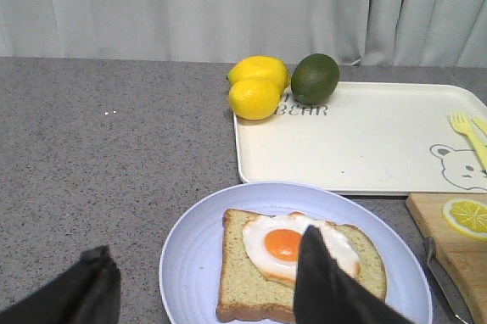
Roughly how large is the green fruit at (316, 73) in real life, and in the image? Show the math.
Actual size ≈ 7.5 cm
Opposite edges: (303, 102), (326, 55)
Apparent size = sqrt((326 - 303)^2 + (102 - 55)^2) = 52 px
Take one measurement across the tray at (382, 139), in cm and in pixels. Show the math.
Actual size ≈ 31.3 cm
Opposite edges: (236, 139), (466, 139)
Apparent size = 466 - 236 = 230 px
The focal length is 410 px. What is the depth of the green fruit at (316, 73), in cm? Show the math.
Depth = focal length * actual size / apparent size = 410 * 7.5 / 52 = 59.1 cm
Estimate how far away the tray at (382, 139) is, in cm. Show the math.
Depth = focal length * actual size / apparent size = 410 * 31.3 / 230 = 55.8 cm
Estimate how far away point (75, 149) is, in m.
0.523
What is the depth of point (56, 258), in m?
0.390
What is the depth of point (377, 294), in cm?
34.3
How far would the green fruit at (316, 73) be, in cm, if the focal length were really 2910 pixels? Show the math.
Depth = focal length * actual size / apparent size = 2910 * 7.5 / 52 = 419.7 cm
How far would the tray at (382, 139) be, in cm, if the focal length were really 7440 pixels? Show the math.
Depth = focal length * actual size / apparent size = 7440 * 31.3 / 230 = 1012.5 cm
